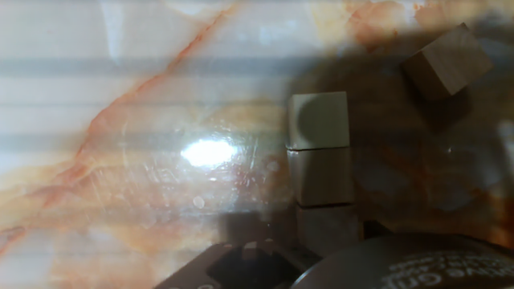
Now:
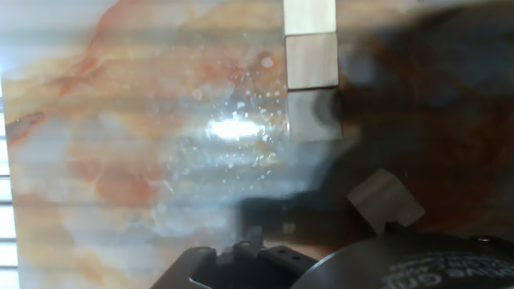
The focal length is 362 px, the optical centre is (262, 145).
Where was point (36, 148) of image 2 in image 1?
[15, 267]
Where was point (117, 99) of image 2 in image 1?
[109, 209]
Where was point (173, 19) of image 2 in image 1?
[173, 123]
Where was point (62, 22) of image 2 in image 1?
[47, 126]
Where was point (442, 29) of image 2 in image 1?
[451, 132]
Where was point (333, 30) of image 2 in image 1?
[347, 144]
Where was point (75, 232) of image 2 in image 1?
out of view
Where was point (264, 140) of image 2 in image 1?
hidden
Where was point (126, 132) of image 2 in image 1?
[118, 246]
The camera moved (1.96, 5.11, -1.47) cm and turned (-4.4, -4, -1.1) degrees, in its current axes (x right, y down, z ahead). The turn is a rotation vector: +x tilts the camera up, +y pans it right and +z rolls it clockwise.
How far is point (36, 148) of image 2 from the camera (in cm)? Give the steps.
Match in image 1: (15, 267)
Lens distortion: small
Without the rotation = (15, 267) rotated by (4.4, 4, 1.1) degrees = (53, 228)
Parallax in y = 228 - 148 = 80 px
Pixels from centre = 228 - 145 = 83 px
Depth = (focal length * move down - pixels from centre * move ahead) / parallax = (362 * 5.11 - 83 * (-1.47)) / 80 = (1849.82 - (-122.01)) / 80 = 1971.83 / 80 = 24.6 cm
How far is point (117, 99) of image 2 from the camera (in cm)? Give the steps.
Match in image 1: (109, 209)
Lens distortion: small
Without the rotation = (109, 209) rotated by (4.4, 4, 1.1) degrees = (138, 177)
Parallax in y = 177 - 99 = 78 px
Pixels from centre = 177 - 145 = 32 px
Depth = (focal length * move down - pixels from centre * move ahead) / parallax = (362 * 5.11 - 32 * (-1.47)) / 78 = (1849.82 - (-47.04)) / 78 = 1896.86 / 78 = 24.3 cm
